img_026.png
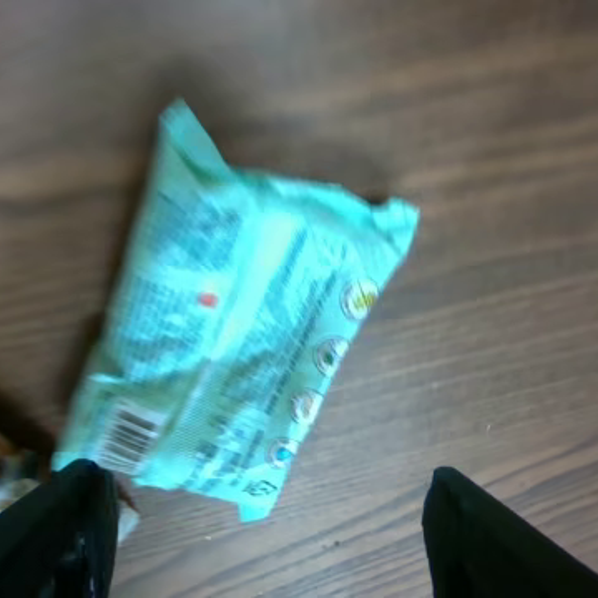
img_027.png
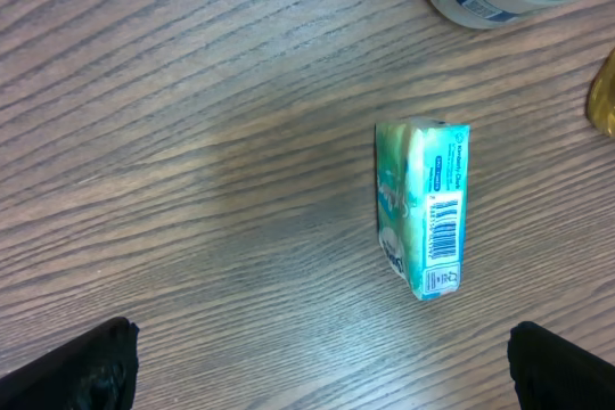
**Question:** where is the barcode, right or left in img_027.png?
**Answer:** Right.

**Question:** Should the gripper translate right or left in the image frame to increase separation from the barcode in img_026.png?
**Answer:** Right.

